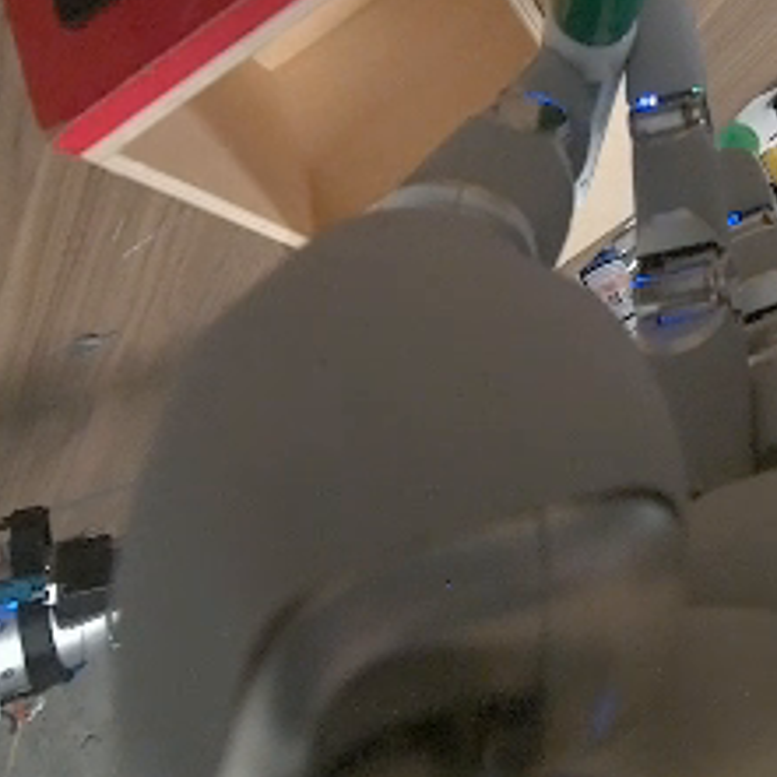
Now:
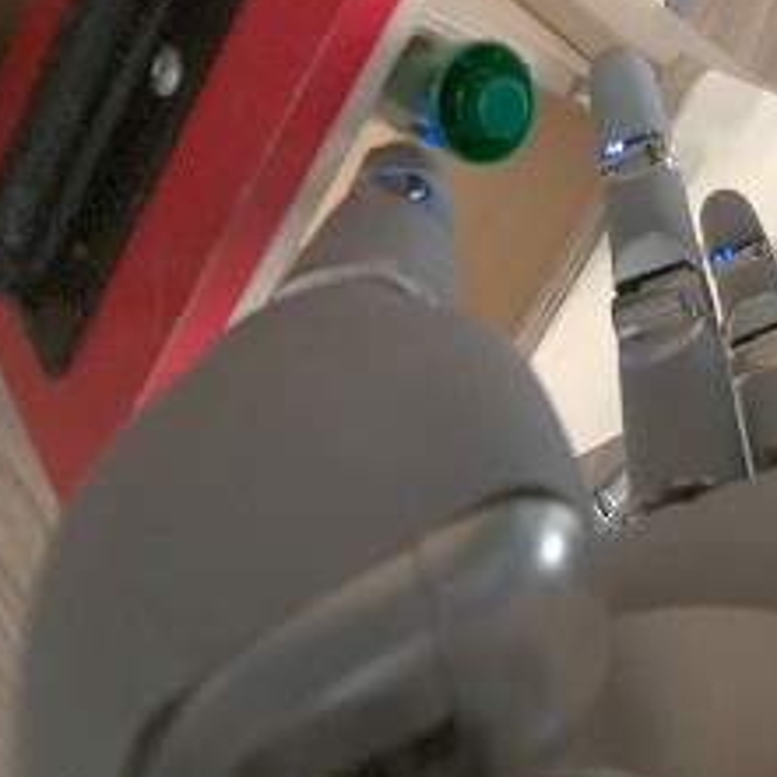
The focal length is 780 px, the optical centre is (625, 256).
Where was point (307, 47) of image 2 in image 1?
out of view
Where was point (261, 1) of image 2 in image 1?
out of view
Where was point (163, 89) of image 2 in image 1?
out of view
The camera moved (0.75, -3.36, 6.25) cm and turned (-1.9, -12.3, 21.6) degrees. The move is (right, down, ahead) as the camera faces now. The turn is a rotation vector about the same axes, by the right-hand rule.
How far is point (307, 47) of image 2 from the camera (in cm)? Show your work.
In image 1: out of view, so can't triangulate
Estimated depth: about 12.3 cm
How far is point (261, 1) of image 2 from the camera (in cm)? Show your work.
In image 1: out of view, so can't triangulate
Estimated depth: about 13.0 cm
